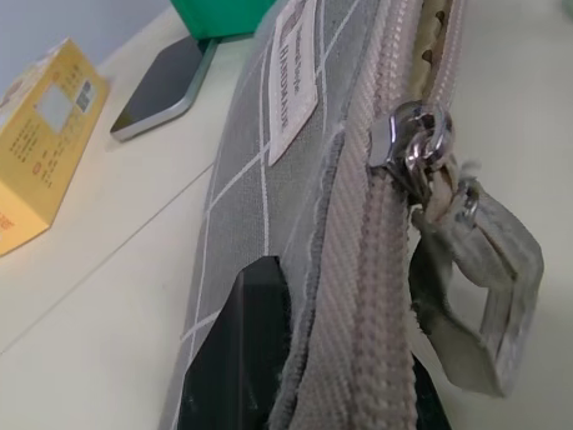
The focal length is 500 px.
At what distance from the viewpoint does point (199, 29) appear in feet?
1.29

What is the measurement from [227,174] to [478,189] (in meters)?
0.10

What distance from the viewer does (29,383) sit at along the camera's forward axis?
205mm

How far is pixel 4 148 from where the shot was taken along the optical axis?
0.31m

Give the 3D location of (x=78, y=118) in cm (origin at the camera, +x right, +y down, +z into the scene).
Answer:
(-17.3, -8.1, 39.9)

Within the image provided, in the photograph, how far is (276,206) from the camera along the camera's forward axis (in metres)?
0.12

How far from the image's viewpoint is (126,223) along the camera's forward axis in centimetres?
26.9

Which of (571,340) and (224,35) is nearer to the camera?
(571,340)

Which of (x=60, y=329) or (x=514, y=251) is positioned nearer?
(x=514, y=251)

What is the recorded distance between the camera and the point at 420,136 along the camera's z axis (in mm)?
67

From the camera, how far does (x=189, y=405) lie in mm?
63

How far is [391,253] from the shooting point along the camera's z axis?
0.06 meters

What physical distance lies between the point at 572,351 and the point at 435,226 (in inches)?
2.29

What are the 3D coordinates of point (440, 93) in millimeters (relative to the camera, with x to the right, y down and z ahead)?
(24, -19, 80)

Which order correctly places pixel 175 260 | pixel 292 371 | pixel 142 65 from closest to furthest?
pixel 292 371 → pixel 175 260 → pixel 142 65

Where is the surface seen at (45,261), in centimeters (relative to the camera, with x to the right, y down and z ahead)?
(-14.6, 2.8, 28.7)

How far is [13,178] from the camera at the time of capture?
1.000 feet

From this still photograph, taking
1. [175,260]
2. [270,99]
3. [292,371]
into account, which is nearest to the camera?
[292,371]

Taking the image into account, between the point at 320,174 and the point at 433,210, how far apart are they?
1.7 centimetres

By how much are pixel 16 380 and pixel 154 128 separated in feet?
0.65

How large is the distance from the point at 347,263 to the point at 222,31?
0.35 m

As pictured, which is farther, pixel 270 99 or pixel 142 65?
pixel 142 65
